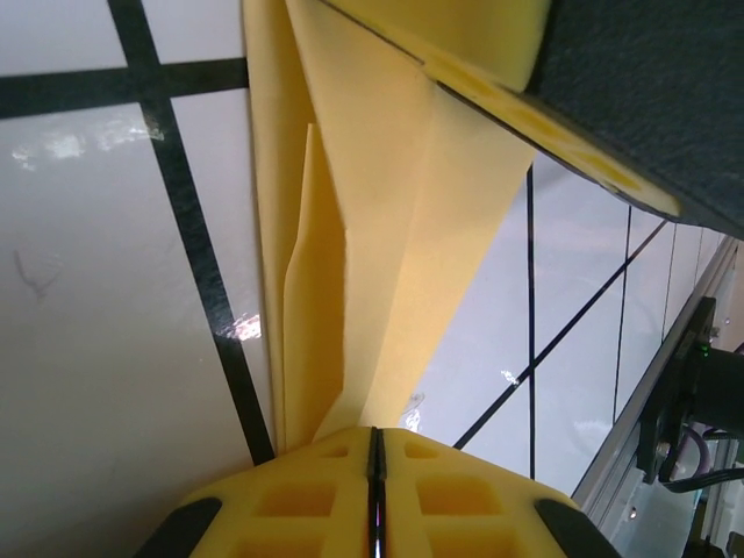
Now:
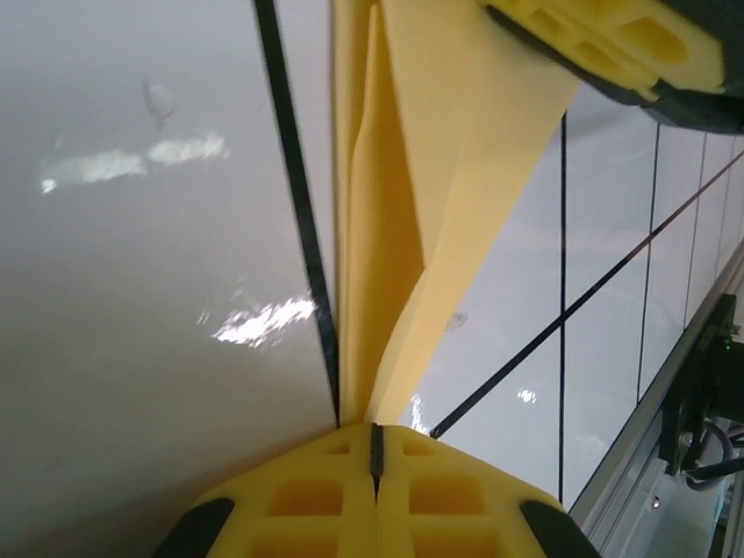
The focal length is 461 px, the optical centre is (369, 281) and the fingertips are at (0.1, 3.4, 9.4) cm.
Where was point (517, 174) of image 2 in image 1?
[479, 242]
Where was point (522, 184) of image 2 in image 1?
[485, 249]
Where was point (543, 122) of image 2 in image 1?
[505, 183]
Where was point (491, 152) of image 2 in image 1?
[446, 227]
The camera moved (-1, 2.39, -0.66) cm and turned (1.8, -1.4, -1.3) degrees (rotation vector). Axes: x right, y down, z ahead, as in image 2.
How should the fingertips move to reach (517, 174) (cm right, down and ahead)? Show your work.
In image 1: (479, 242)
Lens distortion: small
With the camera's turn undone = (479, 242) rotated by (-1.8, 1.4, 1.3) degrees = (491, 259)
Parallax in y = 259 - 174 = 85 px
Pixels from centre = 259 - 281 = -22 px
Depth = (focal length * move down - pixels from centre * move ahead) / parallax = (461 * 2.39 - (-22) * (-0.66)) / 85 = (1101.79 - 14.52) / 85 = 1087.27 / 85 = 12.8 cm
Right of the camera = (x - centre x) * depth / focal length = (517 - 369) * 12.8 / 461 = 4.1 cm
Down from the camera = (y - centre y) * depth / focal length = (174 - 281) * 12.8 / 461 = -3.0 cm
From the fingertips = (right, down, depth) - fingertips = (4.1, -3.0, 12.8) - (0.1, 3.4, 9.4) = (4.0, -6.4, 3.4) cm
Between the fingers? no
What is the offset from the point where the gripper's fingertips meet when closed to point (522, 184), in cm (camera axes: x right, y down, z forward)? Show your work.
In image 1: (485, 249)
Lens distortion: small
With the camera's turn undone = (485, 249) rotated by (-1.8, 1.4, 1.3) degrees = (497, 266)
Parallax in y = 266 - 184 = 82 px
Pixels from centre = 266 - 281 = -15 px
Depth = (focal length * move down - pixels from centre * move ahead) / parallax = (461 * 2.39 - (-15) * (-0.66)) / 82 = (1101.79 - 9.9) / 82 = 1091.89 / 82 = 13.3 cm
Right of the camera = (x - centre x) * depth / focal length = (522 - 369) * 13.3 / 461 = 4.4 cm
Down from the camera = (y - centre y) * depth / focal length = (184 - 281) * 13.3 / 461 = -2.8 cm
From the fingertips = (right, down, depth) - fingertips = (4.4, -2.8, 13.3) - (0.1, 3.4, 9.4) = (4.3, -6.2, 3.9) cm
Between the fingers? no
